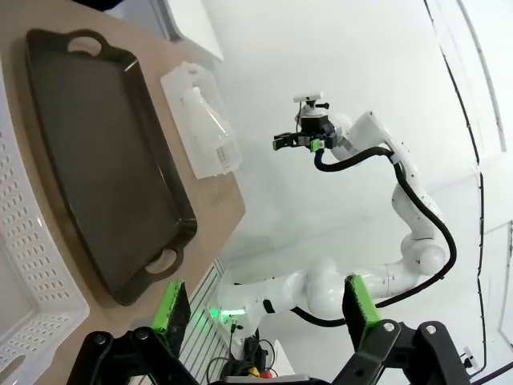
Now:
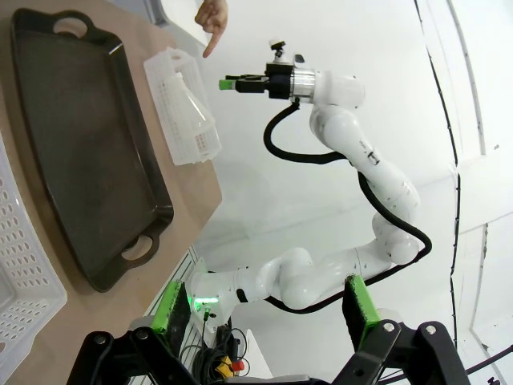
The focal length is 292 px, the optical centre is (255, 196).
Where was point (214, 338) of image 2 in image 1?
[241, 350]
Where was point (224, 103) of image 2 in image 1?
[243, 116]
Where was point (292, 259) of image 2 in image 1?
[318, 268]
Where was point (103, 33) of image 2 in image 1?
[117, 50]
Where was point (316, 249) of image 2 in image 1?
[342, 257]
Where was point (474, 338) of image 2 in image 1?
[503, 338]
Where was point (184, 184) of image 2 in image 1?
[207, 197]
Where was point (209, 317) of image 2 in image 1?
[236, 329]
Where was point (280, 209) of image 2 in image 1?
[304, 219]
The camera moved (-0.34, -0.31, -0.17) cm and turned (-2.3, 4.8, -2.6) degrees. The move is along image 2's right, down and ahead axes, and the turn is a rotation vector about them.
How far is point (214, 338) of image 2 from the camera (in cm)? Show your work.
Match in image 1: (241, 350)
Lens distortion: too large to triangulate
Depth ~ 98.0 cm
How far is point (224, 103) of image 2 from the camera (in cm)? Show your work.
Match in image 1: (243, 116)
Lens distortion: small
With the camera's turn undone = (243, 116) rotated by (2.3, -4.8, 2.6) degrees = (222, 102)
Shift in x = 222 - 224 = -2 px, too small to triangulate
Depth ~ 153.3 cm
